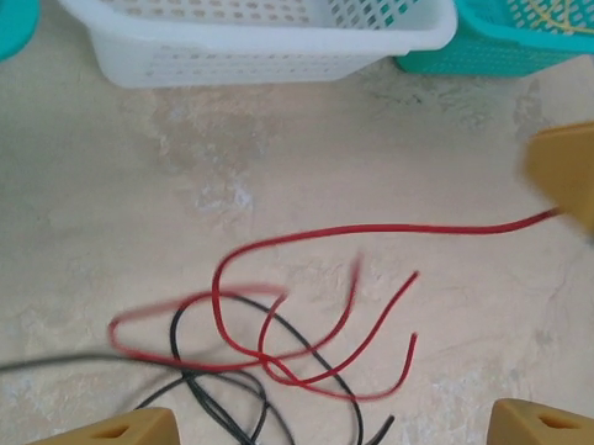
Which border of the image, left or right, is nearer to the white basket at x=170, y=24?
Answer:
left
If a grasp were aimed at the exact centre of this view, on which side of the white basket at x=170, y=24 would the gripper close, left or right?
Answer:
right
